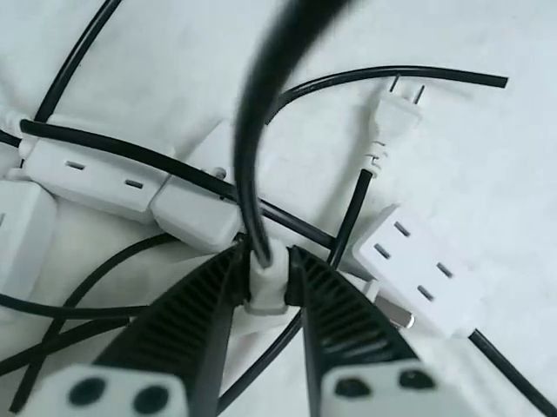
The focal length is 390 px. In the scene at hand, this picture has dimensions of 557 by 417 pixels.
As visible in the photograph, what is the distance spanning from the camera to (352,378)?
76 millimetres

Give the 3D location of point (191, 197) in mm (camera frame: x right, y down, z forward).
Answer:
(-30, -2, 143)

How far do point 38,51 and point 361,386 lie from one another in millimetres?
195

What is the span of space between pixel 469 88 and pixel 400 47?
0.039 m

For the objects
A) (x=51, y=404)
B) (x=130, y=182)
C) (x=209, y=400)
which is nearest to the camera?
(x=51, y=404)

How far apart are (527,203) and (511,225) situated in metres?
0.014

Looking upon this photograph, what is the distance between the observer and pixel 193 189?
144mm

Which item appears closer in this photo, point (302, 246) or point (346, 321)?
point (346, 321)

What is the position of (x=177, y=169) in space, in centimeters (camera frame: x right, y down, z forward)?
(-3.4, -1.2, 13.8)

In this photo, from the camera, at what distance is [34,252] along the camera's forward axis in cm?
14.1

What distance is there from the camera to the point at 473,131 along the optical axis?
0.617 ft

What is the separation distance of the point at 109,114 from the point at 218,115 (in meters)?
0.046

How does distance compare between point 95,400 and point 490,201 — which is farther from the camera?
point 490,201

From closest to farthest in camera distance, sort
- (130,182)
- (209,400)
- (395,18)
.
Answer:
(209,400)
(130,182)
(395,18)

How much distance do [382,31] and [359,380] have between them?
0.572 feet

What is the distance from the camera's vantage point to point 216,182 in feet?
0.461

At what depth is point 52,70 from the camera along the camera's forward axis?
0.583 ft

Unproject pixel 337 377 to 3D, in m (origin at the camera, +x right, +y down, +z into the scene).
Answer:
(0.012, 0.034, 0.076)

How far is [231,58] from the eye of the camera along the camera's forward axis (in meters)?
0.184

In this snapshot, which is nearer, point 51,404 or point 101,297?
point 51,404

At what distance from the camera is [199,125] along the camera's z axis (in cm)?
17.3

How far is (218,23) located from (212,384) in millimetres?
160

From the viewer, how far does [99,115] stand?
0.556 feet
